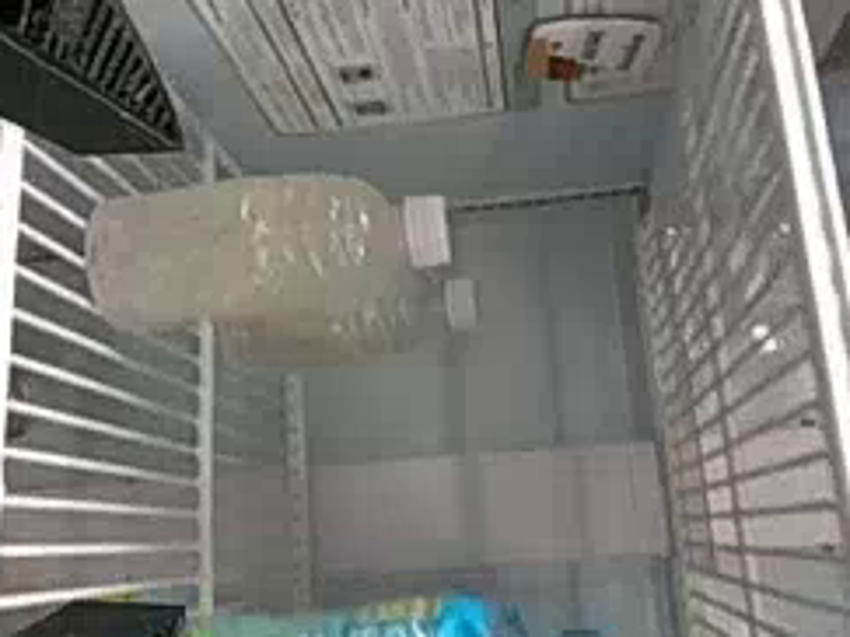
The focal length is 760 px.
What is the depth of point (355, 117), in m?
0.46
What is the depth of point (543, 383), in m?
0.59
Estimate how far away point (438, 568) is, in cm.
56.0
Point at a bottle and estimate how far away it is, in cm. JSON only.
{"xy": [274, 250], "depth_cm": 31.4}
